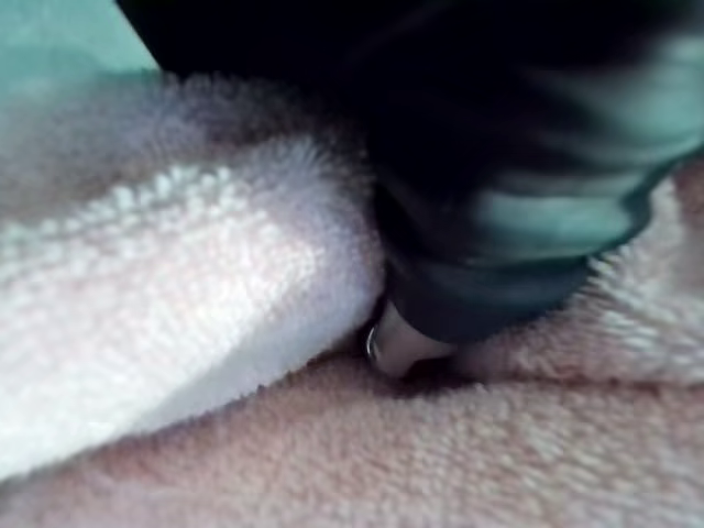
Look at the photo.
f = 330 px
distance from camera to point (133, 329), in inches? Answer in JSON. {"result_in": 2.5}
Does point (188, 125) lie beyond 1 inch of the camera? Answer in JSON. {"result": true}
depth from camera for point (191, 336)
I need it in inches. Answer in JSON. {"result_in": 2.6}
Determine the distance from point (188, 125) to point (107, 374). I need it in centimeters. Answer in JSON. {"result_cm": 5.3}
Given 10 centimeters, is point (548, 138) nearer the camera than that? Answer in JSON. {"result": true}
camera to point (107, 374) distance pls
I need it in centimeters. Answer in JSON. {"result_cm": 6.4}
